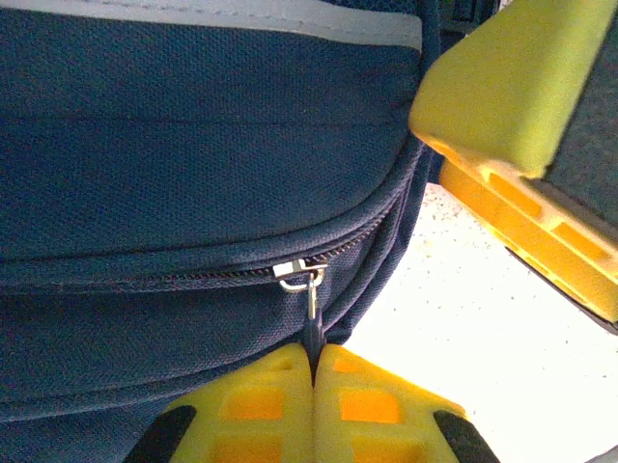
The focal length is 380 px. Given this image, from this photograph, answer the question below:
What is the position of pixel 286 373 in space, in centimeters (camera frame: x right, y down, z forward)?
(-0.5, 2.9, 7.6)

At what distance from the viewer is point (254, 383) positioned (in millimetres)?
72

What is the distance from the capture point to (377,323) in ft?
0.730

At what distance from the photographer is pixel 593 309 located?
0.097 m

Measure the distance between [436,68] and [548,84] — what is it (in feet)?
0.102

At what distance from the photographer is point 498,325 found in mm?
243

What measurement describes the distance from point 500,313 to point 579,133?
22.8cm

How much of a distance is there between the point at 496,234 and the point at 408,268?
0.114m

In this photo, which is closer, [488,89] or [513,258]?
[488,89]

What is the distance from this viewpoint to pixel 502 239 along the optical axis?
4.36 inches

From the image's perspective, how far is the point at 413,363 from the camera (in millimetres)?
231

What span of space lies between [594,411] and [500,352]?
0.317ft

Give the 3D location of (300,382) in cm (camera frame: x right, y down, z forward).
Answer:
(-0.2, 2.9, 7.2)

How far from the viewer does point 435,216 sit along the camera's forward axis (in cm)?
22.4

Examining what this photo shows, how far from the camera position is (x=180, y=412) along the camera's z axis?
62 millimetres

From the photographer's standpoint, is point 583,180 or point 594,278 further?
point 594,278

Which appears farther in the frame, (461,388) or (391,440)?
(461,388)
